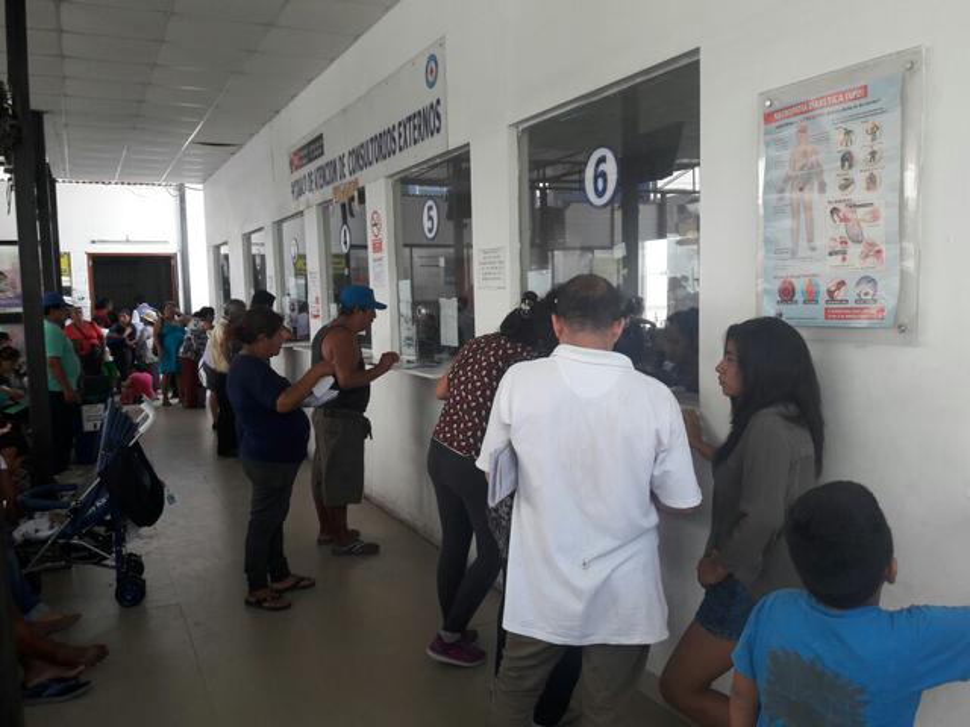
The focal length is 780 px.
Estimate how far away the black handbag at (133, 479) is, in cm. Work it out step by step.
Endpoints: (113, 453), (155, 524)
True size ≈ 36.8 cm
Apparent size = √((155 − 113)² + (524 − 453)²) = 82 px
Depth = focal length × true size ÷ apparent size = 780 × 36.8 ÷ 82 = 350.0 cm
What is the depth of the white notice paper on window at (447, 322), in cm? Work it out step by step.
Endpoints: (448, 298), (449, 347)
True size ≈ 28.1 cm
Apparent size = √((449 − 448)² + (347 − 298)²) = 49 px
Depth = focal length × true size ÷ apparent size = 780 × 28.1 ÷ 49 = 447.3 cm
